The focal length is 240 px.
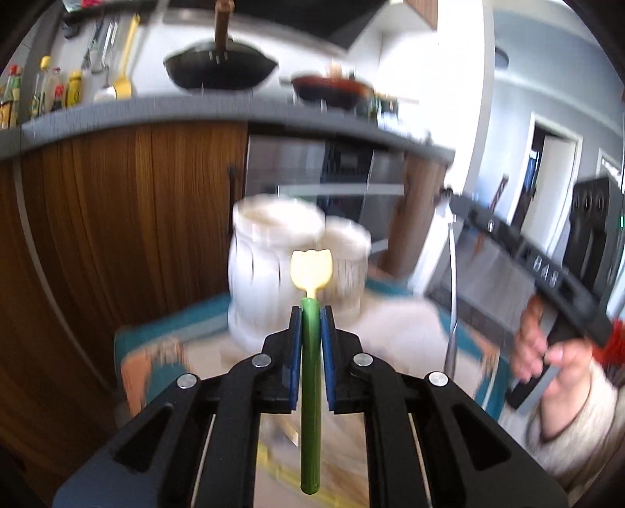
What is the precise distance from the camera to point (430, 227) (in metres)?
1.18

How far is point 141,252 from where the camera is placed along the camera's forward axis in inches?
15.16

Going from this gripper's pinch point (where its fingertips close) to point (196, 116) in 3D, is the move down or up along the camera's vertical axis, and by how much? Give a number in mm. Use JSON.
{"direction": "up", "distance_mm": 265}

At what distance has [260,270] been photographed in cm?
19.7

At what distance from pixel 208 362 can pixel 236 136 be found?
15.20 inches

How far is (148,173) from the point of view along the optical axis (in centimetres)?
33.1

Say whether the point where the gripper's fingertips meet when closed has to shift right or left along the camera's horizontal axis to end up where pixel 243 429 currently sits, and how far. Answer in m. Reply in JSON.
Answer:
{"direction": "left", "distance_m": 0.017}

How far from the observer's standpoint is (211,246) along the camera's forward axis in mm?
484

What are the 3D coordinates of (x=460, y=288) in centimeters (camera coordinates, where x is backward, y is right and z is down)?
(-149.5, 110.0, 23.4)

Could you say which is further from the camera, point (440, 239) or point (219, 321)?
point (440, 239)

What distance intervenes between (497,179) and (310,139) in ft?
11.56

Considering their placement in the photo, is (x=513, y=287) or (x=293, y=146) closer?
(x=293, y=146)

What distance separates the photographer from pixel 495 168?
8.372ft

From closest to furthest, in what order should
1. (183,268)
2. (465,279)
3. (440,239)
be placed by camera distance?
1. (183,268)
2. (440,239)
3. (465,279)

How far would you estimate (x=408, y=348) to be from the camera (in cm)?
28.8

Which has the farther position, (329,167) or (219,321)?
(329,167)

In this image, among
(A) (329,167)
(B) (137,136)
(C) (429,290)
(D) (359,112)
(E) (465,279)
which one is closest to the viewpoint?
(B) (137,136)

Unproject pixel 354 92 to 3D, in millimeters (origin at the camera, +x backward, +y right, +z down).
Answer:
(-697, 159, -581)

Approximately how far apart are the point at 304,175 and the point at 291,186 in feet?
0.13

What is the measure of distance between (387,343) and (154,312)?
19.21 inches

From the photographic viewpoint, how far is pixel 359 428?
189mm

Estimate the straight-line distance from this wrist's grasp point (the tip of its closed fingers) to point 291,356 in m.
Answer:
0.05

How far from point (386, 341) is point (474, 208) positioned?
0.696ft

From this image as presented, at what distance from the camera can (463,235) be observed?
2551 mm

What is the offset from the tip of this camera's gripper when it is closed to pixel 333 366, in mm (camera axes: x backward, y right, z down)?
(52, 9, 4)

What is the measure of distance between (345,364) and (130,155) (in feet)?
1.42

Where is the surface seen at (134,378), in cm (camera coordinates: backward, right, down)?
(-18.2, -18.7, 13.1)
